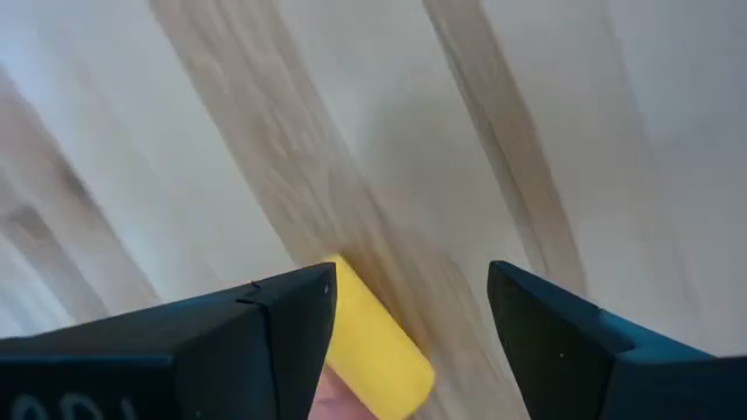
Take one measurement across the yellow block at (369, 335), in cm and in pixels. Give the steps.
Physical span ≈ 2.6 cm
Edges: (332, 367), (391, 318)
Span in pixels = √((391 - 332)² + (367 - 318)²) = 77 px
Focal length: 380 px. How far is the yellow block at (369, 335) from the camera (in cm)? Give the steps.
Depth = focal length × physical span / span in pixels = 380 × 2.6 / 77 = 12.8 cm
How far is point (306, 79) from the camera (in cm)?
12.8
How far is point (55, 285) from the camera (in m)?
0.213
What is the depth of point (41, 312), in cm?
22.7
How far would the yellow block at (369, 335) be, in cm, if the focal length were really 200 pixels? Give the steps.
Depth = focal length × physical span / span in pixels = 200 × 2.6 / 77 = 6.8 cm
